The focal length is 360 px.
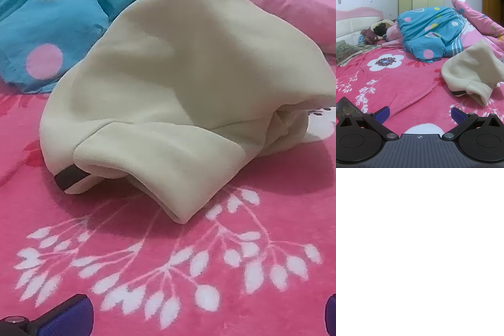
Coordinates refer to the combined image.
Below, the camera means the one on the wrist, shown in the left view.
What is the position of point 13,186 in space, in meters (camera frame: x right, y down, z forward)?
(-0.151, 0.015, 0.333)

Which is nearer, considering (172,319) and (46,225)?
(172,319)

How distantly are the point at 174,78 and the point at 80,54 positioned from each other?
303mm

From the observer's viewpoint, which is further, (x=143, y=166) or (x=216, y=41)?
(x=216, y=41)

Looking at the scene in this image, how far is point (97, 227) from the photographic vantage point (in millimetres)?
279

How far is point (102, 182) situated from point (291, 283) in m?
0.19

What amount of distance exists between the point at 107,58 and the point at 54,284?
227mm

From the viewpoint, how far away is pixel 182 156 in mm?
269

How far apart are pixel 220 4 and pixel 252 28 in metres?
0.04

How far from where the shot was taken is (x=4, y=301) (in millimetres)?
217

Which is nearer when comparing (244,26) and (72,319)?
(72,319)

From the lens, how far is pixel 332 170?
1.087 feet

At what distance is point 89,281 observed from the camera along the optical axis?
0.23 metres

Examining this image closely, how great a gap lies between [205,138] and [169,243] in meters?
0.09

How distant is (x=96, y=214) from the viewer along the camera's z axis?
0.29 metres

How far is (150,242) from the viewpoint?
0.855 ft

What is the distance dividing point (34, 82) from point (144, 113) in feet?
1.00

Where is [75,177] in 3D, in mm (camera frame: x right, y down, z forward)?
(-73, 6, 282)

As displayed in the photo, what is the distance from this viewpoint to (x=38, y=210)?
0.986ft

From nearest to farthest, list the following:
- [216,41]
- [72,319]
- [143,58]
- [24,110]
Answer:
1. [72,319]
2. [216,41]
3. [143,58]
4. [24,110]

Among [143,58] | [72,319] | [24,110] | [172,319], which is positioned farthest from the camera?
[24,110]

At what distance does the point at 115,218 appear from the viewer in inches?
11.29

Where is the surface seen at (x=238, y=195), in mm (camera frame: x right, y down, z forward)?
(59, 23, 303)
